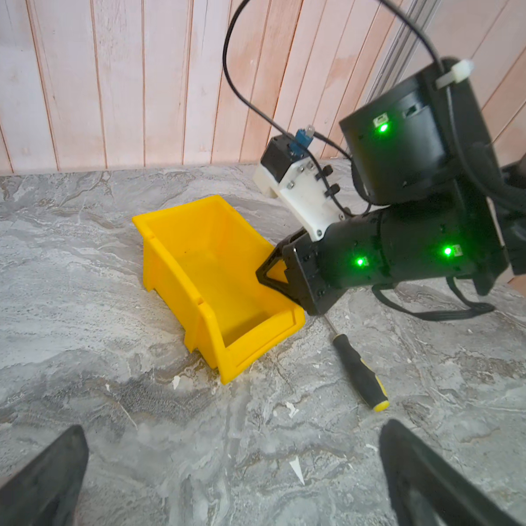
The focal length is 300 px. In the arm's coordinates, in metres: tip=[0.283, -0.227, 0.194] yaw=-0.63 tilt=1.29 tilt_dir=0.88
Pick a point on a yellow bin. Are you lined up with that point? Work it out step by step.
Yellow bin: pixel (204, 248)
Spot straight below the gripper: below the image
Error right in the image ≈ -0.004 m
Error up in the image ≈ 0.285 m
Image right, in the arm's axes = (cos(yaw), sin(yaw)) = (cos(-0.63), sin(-0.63)) = (0.808, -0.589)
Image up, in the arm's axes = (-sin(yaw), cos(yaw)) = (0.589, 0.808)
Move = error right × image right + error up × image up = -0.004 × (0.808, -0.589) + 0.285 × (0.589, 0.808) = (0.165, 0.233) m
New position = tip + move = (0.283, -0.227) + (0.165, 0.233) = (0.448, 0.006) m
Distance to move = √(0.165² + 0.233²) = 0.286 m
Lined up (within 0.02 m)? 0.286 ≥ 0.02, so no
